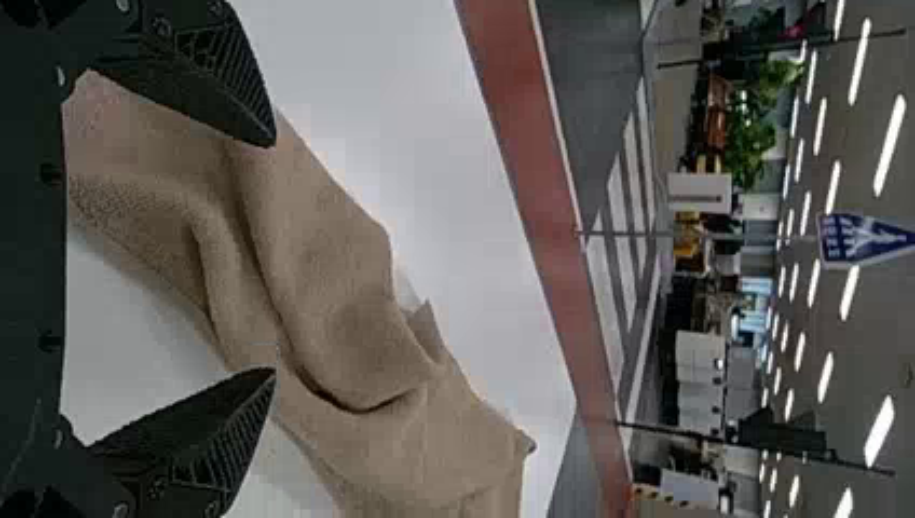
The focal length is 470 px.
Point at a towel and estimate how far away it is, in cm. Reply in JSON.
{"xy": [229, 212], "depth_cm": 27.9}
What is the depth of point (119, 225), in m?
0.23
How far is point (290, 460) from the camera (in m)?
0.34
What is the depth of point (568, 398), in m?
0.86
